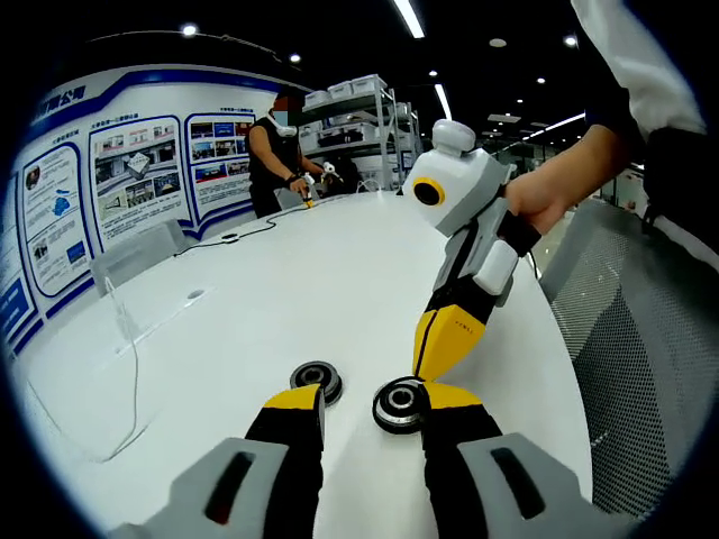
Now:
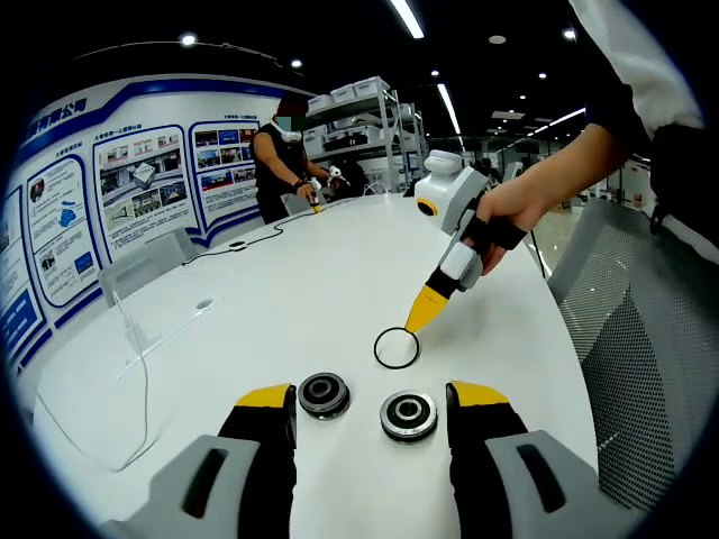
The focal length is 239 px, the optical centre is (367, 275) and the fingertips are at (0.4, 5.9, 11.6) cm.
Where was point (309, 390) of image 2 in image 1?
[301, 377]
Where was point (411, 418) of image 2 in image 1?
[404, 406]
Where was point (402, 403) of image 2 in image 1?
[395, 392]
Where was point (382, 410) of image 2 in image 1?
[375, 399]
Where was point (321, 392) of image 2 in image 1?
[314, 380]
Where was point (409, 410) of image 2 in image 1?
[402, 398]
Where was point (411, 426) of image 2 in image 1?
[404, 414]
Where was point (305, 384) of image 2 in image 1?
[297, 372]
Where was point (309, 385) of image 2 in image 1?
[301, 373]
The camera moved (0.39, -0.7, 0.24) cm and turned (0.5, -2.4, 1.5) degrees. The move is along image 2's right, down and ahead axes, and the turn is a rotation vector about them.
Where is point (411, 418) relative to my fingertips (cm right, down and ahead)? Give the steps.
In image 1: (404, 406)
Lens distortion: too large to triangulate
Depth by eye ≈ 14.3 cm
Right of the camera ≈ 3.1 cm
Down from the camera ≈ 9.9 cm
From the fingertips = (right, down, depth) − fingertips = (3.1, 9.9, 14.3) − (0.4, 5.9, 11.6) = (2.7, 4.0, 2.7) cm
Would the fingertips close on that exact spot? no
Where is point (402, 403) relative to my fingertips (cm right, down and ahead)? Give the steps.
In image 1: (395, 392)
Lens distortion: too large to triangulate
Depth by eye ≈ 15.6 cm
Right of the camera ≈ 2.6 cm
Down from the camera ≈ 9.4 cm
From the fingertips = (right, down, depth) − fingertips = (2.6, 9.4, 15.6) − (0.4, 5.9, 11.6) = (2.2, 3.5, 4.0) cm
Would the fingertips close on that exact spot? no
